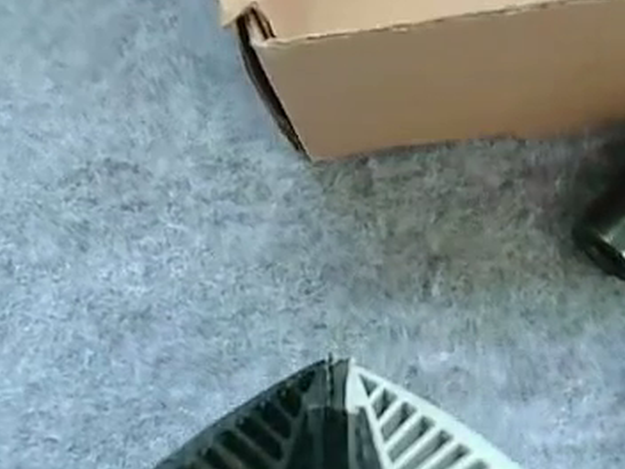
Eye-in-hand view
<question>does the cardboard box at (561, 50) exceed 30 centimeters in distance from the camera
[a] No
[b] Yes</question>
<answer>[a] No</answer>
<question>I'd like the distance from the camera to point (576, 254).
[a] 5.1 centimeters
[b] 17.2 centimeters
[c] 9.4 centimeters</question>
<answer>[b] 17.2 centimeters</answer>
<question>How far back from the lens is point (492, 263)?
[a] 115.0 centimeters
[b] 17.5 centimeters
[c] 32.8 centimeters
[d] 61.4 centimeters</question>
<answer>[b] 17.5 centimeters</answer>
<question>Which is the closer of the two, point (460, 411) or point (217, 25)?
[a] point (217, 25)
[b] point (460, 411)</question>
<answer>[b] point (460, 411)</answer>
